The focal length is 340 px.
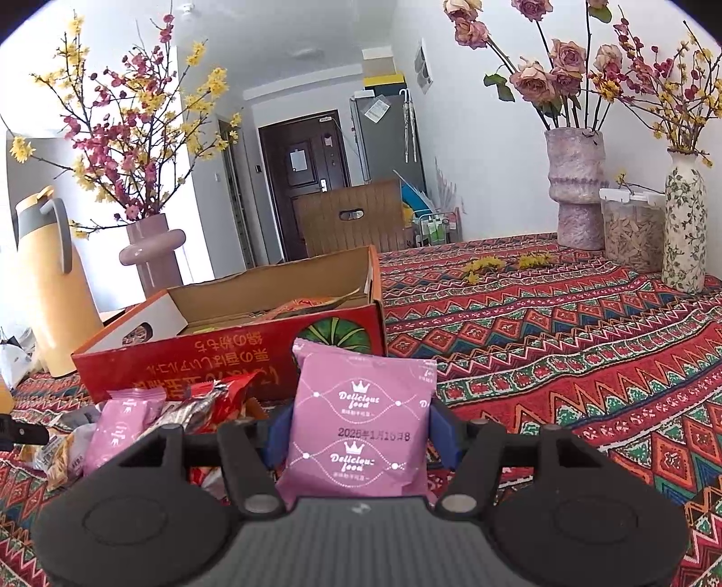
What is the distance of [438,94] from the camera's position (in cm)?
170.2

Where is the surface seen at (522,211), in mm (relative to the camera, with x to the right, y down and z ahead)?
(593, -420, 1088)

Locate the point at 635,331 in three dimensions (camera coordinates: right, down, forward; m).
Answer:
(0.267, 0.005, 0.248)

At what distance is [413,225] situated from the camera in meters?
2.012

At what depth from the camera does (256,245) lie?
3.713 meters

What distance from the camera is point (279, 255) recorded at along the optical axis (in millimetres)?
4597

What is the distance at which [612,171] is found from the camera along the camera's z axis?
0.488 meters

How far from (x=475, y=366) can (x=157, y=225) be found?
23.80 inches

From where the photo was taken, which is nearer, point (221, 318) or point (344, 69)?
point (221, 318)

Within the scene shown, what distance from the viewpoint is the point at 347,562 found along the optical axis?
0.137ft

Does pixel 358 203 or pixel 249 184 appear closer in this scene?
pixel 358 203

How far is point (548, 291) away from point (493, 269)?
0.116 metres

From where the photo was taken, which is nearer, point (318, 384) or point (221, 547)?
point (221, 547)

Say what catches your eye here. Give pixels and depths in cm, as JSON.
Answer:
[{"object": "red cardboard box", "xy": [226, 357], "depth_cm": 24.3}, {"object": "pink snack packet", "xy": [361, 429], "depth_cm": 11.3}]

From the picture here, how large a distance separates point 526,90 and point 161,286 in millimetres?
731

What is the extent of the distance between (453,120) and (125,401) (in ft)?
6.497

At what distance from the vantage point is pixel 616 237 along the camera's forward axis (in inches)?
16.17

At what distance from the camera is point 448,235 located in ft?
6.599
